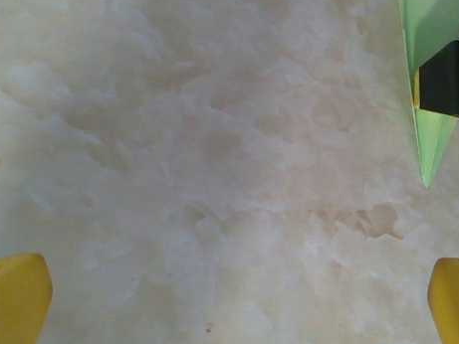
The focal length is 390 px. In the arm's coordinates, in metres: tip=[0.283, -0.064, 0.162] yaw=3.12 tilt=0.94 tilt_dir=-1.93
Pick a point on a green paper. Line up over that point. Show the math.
Green paper: at (434, 8)
Where the gripper would land: (128, 290)
Error right in the picture ≈ 0.253 m
Error up in the picture ≈ 0.258 m
Picture right, in the arm's axes = (cos(yaw), sin(yaw)) = (cos(3.12), sin(3.12)) = (-1.000, 0.022)
Picture up, in the arm's axes = (-sin(yaw), cos(yaw)) = (-0.022, -1.000)
Move = error right × picture right + error up × picture up = 0.253 × (-1.000, 0.022) + 0.258 × (-0.022, -1.000) = (-0.259, -0.252) m
New position = tip + move = (0.283, -0.064) + (-0.259, -0.252) = (0.024, -0.316) m
Length of the move = √((-0.259)² + (-0.252)²) = 0.361 m
Lined up before moving (within 0.02 m)? 0.361 ≥ 0.02, so no
